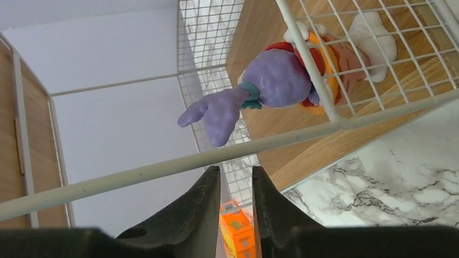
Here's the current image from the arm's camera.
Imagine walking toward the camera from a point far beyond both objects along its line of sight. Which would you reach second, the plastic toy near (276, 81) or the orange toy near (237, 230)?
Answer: the plastic toy
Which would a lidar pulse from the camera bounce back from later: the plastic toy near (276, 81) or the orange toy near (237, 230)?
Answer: the orange toy
